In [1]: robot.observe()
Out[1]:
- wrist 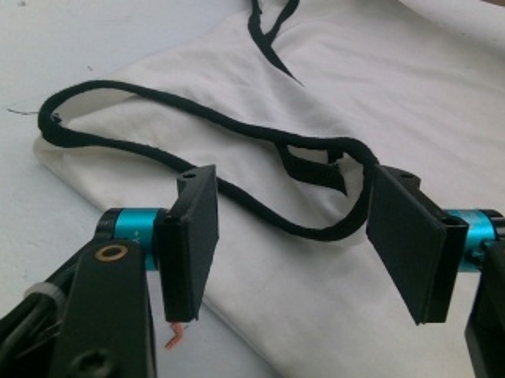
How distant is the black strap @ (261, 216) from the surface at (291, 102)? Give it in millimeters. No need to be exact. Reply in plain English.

About 83 millimeters, straight-line.

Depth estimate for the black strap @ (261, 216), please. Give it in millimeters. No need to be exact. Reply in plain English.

Approximately 157 millimeters.

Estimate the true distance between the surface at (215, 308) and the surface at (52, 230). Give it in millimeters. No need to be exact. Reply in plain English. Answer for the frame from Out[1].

Close to 74 millimeters.

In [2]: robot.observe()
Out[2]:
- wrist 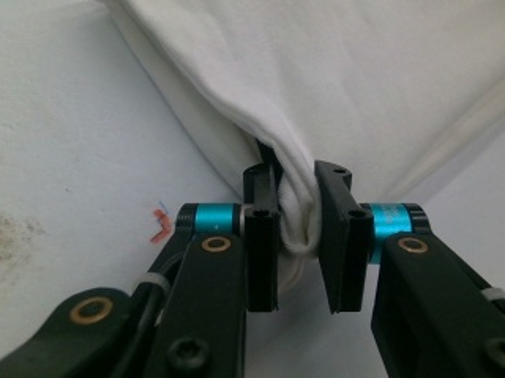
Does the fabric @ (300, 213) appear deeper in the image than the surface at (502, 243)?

Nope

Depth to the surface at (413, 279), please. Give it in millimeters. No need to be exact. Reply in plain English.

I'd say 60 millimeters.

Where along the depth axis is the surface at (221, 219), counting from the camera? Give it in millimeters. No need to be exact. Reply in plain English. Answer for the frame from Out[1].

About 156 millimeters.

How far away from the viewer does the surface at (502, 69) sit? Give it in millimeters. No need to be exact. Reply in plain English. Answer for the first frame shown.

About 293 millimeters from the camera.

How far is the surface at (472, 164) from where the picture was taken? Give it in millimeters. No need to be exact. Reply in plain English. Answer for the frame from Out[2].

About 135 millimeters from the camera.

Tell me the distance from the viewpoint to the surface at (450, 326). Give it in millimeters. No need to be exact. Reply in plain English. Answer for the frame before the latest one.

Approximately 135 millimeters.

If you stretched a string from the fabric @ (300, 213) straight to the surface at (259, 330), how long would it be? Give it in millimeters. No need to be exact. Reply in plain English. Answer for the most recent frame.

Somewhere around 35 millimeters.

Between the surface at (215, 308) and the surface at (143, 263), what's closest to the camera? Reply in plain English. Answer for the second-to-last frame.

The surface at (143, 263) is nearer the lens.

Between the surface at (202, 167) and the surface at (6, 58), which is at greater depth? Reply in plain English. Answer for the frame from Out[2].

The surface at (6, 58) is more distant.

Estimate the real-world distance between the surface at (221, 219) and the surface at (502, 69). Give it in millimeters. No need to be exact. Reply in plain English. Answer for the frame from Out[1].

The distance is about 297 millimeters.

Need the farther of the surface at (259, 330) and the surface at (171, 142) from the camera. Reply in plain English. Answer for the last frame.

The surface at (171, 142), by depth.

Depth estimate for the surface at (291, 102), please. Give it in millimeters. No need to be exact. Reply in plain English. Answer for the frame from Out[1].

206 millimeters, roughly.

